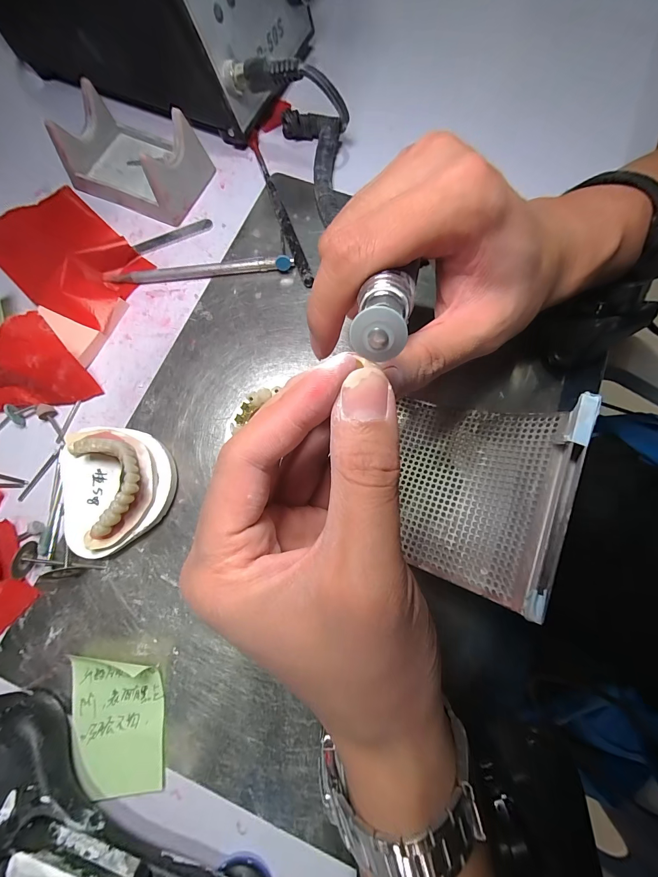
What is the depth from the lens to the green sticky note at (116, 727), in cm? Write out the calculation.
Edges: (107, 660), (107, 800)
Real span parallel to the image plane ~ 7.7 cm
Span in pixels = 800 - 660 = 140 px
Focal length ~ 330 px
Distance = focal length * real span / span in pixels = 330 * 7.7 / 140 = 18.1 cm
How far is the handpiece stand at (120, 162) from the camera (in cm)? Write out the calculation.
Edges: (45, 121), (208, 184)
Real span parallel to the image plane ~ 13.5 cm
Span in pixels = sqrt((208 - 45)**2 + (184 - 121)**2) = 175 px
Distance = focal length * real span / span in pixels = 330 * 13.5 / 175 = 25.5 cm
